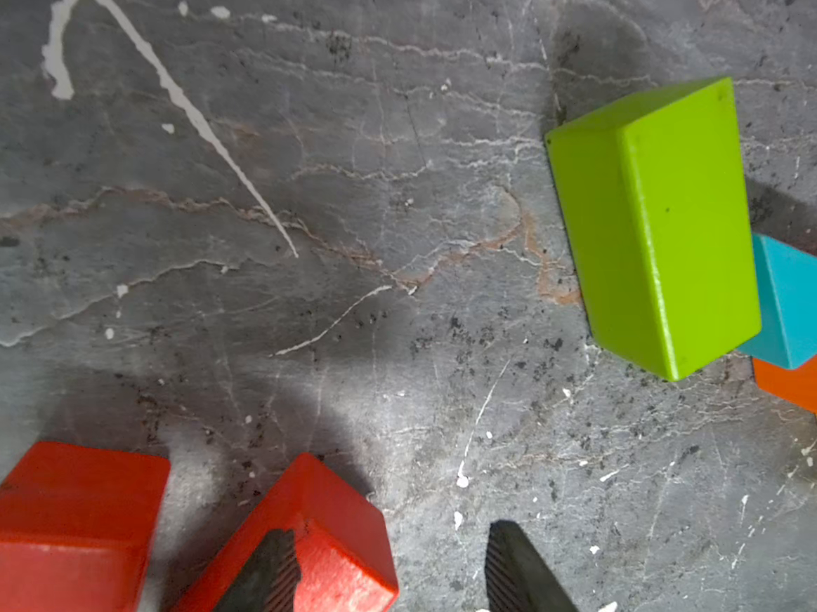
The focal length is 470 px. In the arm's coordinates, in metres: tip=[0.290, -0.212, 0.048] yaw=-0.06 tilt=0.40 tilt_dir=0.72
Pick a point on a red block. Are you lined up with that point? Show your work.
Red block: pixel (53, 549)
Spot straight below the gripper: (354, 464)
Offset right in the picture ≈ -0.061 m
Offset up in the picture ≈ 0.010 m (measured parallel to the ground, though from here the point appears below the landing spot)
Picture right, in the arm's axes = (cos(yaw), sin(yaw)) = (cos(-0.06), sin(-0.06)) = (0.998, -0.060)
Picture up, in the arm's axes = (-sin(yaw), cos(yaw)) = (0.060, 0.998)
Move = offset right · picture right + offset up · picture up = -0.061 · (0.998, -0.060) + 0.010 · (0.060, 0.998) = (-0.060, 0.014) m
Goal = tip + move = (0.290, -0.212) + (-0.060, 0.014) = (0.230, -0.198) m
Length of the move = √((-0.060)² + 0.014²) = 0.062 m
Lined up (within 0.02 m)? 0.062 ≥ 0.02, so no
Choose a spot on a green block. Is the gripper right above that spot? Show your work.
Green block: pixel (648, 163)
Spot straight below the gripper: (354, 464)
Offset right in the picture ≈ 0.057 m
Offset up in the picture ≈ 0.074 m
Picture right, in the arm's axes = (cos(yaw), sin(yaw)) = (cos(-0.06), sin(-0.06)) = (0.998, -0.060)
Picture up, in the arm's axes = (-sin(yaw), cos(yaw)) = (0.060, 0.998)
Move = offset right · picture right + offset up · picture up = 0.057 · (0.998, -0.060) + 0.074 · (0.060, 0.998) = (0.061, 0.070) m
Goal = tip + move = (0.290, -0.212) + (0.061, 0.070) = (0.351, -0.142) m
Length of the move = √(0.061² + 0.070²) = 0.093 m
Lined up (within 0.02 m)? 0.093 ≥ 0.02, so no
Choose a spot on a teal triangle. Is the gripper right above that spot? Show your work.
Teal triangle: pixel (816, 298)
Spot straight below the gripper: (354, 464)
Offset right in the picture ≈ 0.116 m
Offset up in the picture ≈ 0.042 m
Picture right, in the arm's axes = (cos(yaw), sin(yaw)) = (cos(-0.06), sin(-0.06)) = (0.998, -0.060)
Picture up, in the arm's axes = (-sin(yaw), cos(yaw)) = (0.060, 0.998)
Move = offset right · picture right + offset up · picture up = 0.116 · (0.998, -0.060) + 0.042 · (0.060, 0.998) = (0.118, 0.035) m
Goal = tip + move = (0.290, -0.212) + (0.118, 0.035) = (0.408, -0.177) m
Length of the move = √(0.118² + 0.035²) = 0.123 m
Lined up (within 0.02 m)? 0.123 ≥ 0.02, so no
